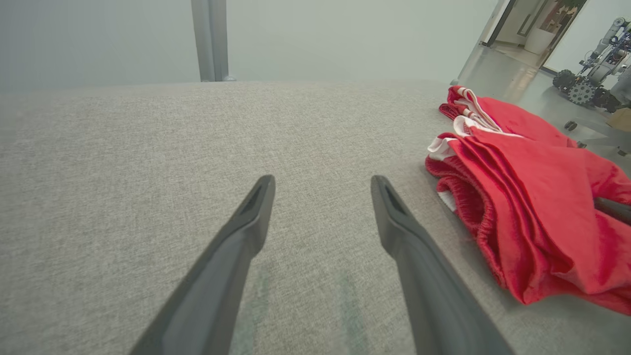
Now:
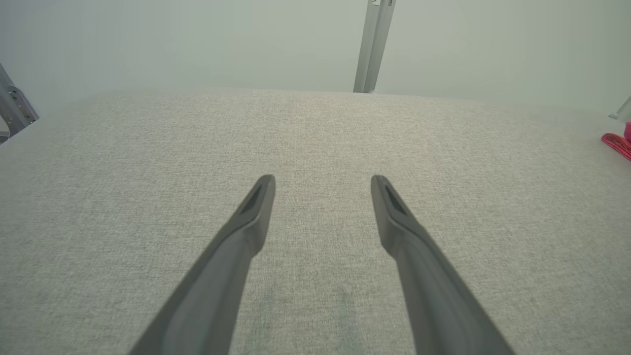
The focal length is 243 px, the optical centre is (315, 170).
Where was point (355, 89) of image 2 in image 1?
[203, 78]
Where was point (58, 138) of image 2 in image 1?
out of view
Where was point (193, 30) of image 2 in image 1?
out of view
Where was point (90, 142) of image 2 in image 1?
out of view
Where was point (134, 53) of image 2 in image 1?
out of view
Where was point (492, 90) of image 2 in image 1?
[352, 67]
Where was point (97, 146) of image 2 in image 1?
out of view
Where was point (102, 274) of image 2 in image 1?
out of view
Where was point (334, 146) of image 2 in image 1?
[66, 186]
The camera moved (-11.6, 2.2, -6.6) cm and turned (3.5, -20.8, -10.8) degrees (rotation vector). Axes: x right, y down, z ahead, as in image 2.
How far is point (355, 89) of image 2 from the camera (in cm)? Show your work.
Match in image 1: (203, 78)
Lens distortion: small
Corrected for the turn = (203, 78) rotated by (-3.5, 20.8, 10.8) degrees = (314, 92)
Shift in x = 314 - 355 = -41 px
Pixels from centre = 314 - 315 = -1 px
Depth = (focal length × move right - pixels from centre × move ahead) / shift = (243 × (-11.6) - (-1) × (-6.6)) / (-41) = (-2818.8 - 6.6) / (-41) = -2825.4 / (-41) = 68.9 cm
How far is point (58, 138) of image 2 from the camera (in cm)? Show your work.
Match in image 1: out of view, so can't triangulate
Depth by eye ≈ 24.5 cm
